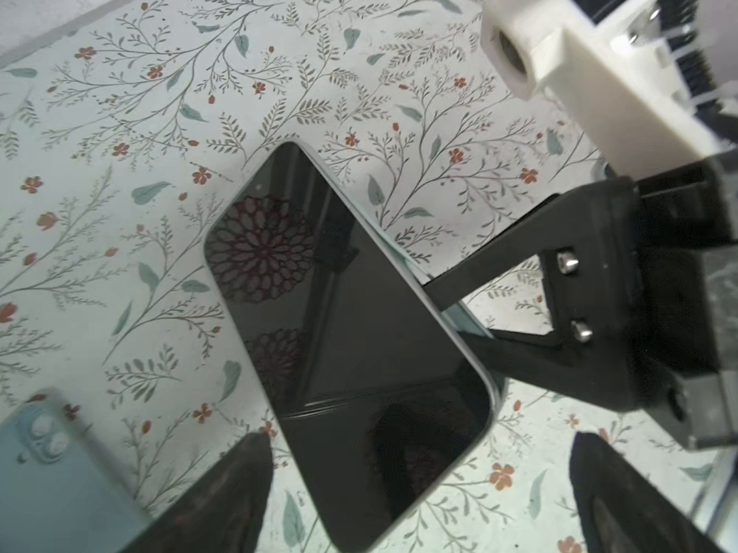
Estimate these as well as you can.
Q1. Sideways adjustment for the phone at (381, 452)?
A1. 1.1 cm left

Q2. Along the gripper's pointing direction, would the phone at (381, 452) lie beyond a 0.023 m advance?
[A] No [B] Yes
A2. A

